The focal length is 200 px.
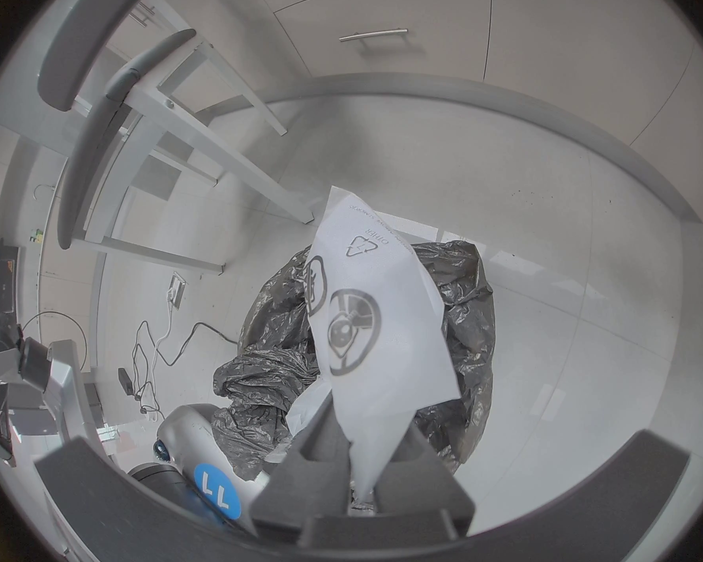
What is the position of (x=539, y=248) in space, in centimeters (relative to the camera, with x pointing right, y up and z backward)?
(37.6, 6.3, -31.5)

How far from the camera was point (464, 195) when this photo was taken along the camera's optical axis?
0.38 meters

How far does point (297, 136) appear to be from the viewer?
1.785 feet

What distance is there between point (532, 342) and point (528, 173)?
362mm

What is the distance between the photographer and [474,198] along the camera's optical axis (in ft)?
1.21

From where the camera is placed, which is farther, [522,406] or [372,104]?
[372,104]

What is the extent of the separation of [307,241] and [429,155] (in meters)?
0.35

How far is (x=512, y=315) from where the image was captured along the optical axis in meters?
0.32

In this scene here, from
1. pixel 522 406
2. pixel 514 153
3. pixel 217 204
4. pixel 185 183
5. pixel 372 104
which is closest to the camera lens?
pixel 522 406

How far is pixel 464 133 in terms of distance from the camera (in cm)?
38.4

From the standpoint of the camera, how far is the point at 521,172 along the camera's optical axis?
33.6 centimetres

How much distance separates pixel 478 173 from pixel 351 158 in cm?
30.8

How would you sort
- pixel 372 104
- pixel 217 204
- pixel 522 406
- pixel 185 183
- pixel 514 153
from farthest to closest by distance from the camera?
pixel 185 183, pixel 217 204, pixel 372 104, pixel 514 153, pixel 522 406

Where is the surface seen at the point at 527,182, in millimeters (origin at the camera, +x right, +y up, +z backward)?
(386, 215, -330)

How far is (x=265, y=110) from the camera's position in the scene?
0.46m

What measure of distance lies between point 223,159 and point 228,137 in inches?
28.31

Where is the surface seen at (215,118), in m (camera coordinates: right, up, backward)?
(-0.729, 0.852, -0.774)

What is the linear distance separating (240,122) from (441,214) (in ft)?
2.98

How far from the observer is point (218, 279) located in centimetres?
56.7

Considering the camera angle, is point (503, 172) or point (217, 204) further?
point (217, 204)

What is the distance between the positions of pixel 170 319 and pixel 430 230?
0.95 meters

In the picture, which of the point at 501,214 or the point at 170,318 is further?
the point at 170,318

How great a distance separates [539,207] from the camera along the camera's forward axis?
31.9 cm
